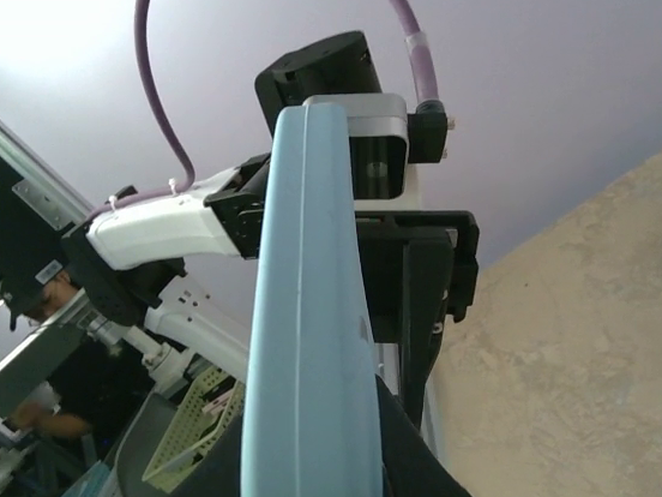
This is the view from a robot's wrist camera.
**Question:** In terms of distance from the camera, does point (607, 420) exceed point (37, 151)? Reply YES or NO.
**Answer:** NO

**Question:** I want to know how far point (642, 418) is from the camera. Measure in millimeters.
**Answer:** Maybe 401 millimeters.

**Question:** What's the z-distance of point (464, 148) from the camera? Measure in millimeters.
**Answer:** Depth: 714 millimeters.

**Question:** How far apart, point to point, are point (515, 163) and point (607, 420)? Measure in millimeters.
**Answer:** I'd say 410 millimeters.

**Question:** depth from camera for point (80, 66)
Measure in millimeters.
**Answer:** I'd say 702 millimeters.

